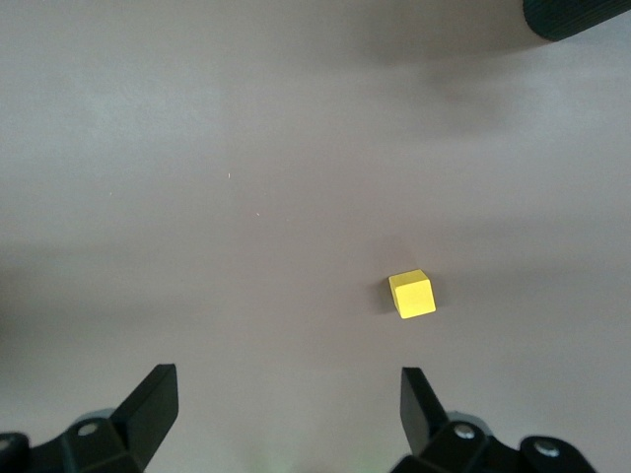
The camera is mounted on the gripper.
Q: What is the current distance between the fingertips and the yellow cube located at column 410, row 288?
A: 38.4 cm
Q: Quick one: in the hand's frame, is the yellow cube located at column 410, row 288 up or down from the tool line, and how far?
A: down: 5.0 cm
